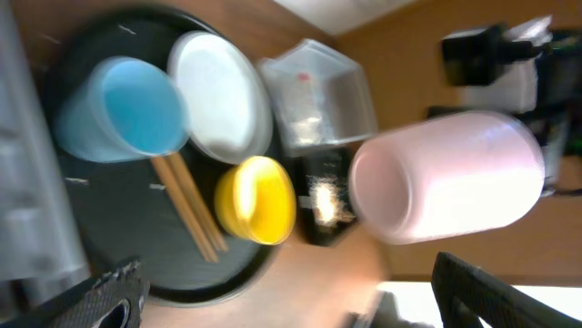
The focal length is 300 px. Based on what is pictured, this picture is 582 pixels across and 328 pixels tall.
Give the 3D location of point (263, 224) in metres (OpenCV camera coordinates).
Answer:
(-0.042, 0.088, 0.437)

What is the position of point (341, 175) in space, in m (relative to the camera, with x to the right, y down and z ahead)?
(0.128, 0.028, 0.768)

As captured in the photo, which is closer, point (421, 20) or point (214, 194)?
point (214, 194)

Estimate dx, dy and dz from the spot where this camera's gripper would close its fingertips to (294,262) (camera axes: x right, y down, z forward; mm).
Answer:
(5, 139, 425)

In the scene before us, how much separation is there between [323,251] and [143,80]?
484mm

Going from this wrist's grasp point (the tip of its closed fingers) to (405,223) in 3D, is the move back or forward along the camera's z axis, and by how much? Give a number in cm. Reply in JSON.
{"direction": "forward", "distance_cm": 5.7}

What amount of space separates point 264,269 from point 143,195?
7.94 inches

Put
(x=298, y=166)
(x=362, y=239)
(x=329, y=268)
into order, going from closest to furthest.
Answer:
(x=298, y=166), (x=329, y=268), (x=362, y=239)

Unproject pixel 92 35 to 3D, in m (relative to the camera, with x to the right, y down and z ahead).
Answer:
(-0.194, -0.125, 0.284)

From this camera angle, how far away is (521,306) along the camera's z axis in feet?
0.200

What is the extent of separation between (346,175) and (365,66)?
0.321 meters

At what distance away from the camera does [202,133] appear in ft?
1.266

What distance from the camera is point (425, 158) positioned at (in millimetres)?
151

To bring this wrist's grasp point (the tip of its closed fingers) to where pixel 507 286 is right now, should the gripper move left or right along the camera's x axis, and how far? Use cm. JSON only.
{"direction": "right", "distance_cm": 5.2}

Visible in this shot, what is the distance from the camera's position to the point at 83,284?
7.2 cm

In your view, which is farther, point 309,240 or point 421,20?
point 421,20

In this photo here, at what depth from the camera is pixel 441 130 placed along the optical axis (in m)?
0.165

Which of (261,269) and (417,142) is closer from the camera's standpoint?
(417,142)

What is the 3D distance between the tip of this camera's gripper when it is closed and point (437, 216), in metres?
0.101

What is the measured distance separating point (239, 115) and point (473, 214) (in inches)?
14.31

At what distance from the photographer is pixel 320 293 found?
57.9cm

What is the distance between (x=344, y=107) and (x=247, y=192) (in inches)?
17.51

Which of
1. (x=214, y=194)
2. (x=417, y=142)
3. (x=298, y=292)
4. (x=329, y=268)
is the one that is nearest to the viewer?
(x=417, y=142)

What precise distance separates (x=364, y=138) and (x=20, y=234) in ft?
2.037

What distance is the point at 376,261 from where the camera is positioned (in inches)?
35.12

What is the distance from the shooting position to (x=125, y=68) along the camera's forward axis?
234 millimetres

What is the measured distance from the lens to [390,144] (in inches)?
6.12
